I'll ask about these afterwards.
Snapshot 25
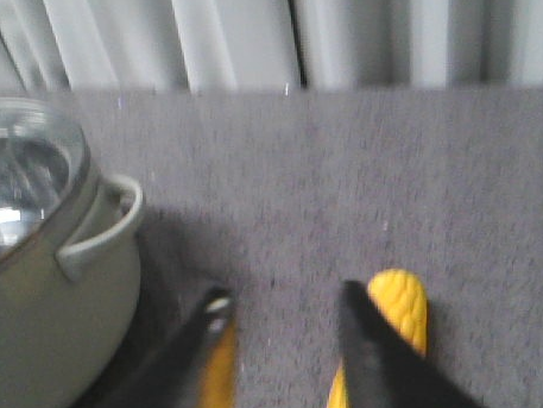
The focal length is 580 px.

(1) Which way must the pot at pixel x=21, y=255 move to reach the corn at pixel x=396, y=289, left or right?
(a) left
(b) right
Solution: b
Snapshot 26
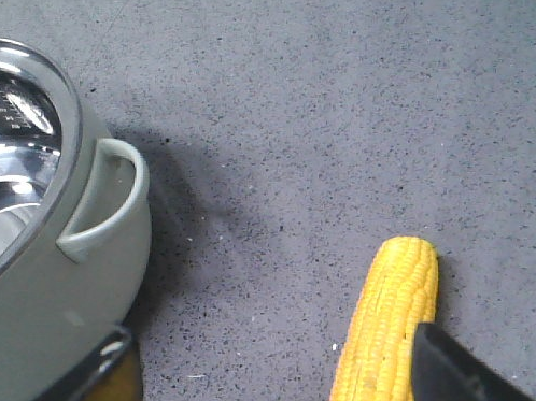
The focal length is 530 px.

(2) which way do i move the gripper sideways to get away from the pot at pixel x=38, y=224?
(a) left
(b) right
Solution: b
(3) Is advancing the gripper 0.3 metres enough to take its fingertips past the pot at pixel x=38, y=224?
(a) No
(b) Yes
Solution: b
